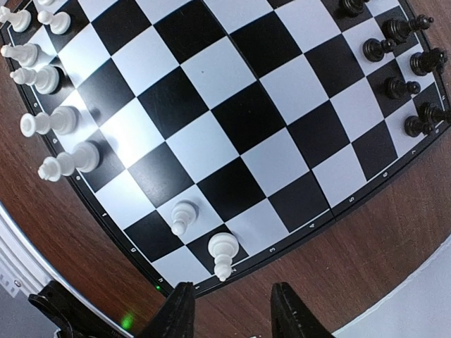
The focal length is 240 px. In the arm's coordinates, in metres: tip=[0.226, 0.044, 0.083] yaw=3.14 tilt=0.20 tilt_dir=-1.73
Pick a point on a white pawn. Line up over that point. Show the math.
White pawn: at (223, 249)
Going straight down, the gripper lands at: (229, 234)
Gap right in the image ≈ -0.004 m
Gap up in the image ≈ -0.007 m
Image right, in the arm's axes = (cos(yaw), sin(yaw)) = (cos(3.14), sin(3.14)) = (-1.000, 0.002)
Image up, in the arm's axes = (-sin(yaw), cos(yaw)) = (-0.002, -1.000)
Move = gap right * image right + gap up * image up = -0.004 * (-1.000, 0.002) + (-0.007) * (-0.002, -1.000) = (0.004, 0.007) m
Target = tip + move = (0.226, 0.044) + (0.004, 0.007) = (0.230, 0.051) m
Distance to move = sqrt(0.004^2 + 0.007^2) = 0.008 m
Already lined up (within 0.02 m)? 0.008 < 0.02, so yes
